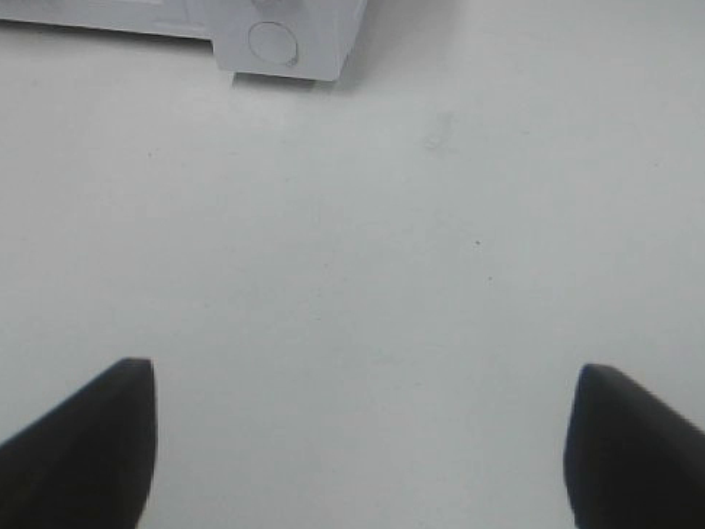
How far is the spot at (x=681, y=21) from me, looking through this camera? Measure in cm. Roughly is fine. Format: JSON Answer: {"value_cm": 57}
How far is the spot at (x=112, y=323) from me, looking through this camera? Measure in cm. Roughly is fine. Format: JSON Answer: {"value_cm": 42}
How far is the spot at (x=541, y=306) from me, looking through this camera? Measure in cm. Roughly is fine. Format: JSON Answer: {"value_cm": 41}
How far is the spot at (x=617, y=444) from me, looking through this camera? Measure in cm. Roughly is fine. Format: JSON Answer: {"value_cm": 11}
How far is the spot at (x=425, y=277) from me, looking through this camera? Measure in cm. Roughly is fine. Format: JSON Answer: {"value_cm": 43}
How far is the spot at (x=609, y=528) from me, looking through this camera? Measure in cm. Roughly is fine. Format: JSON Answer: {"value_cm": 11}
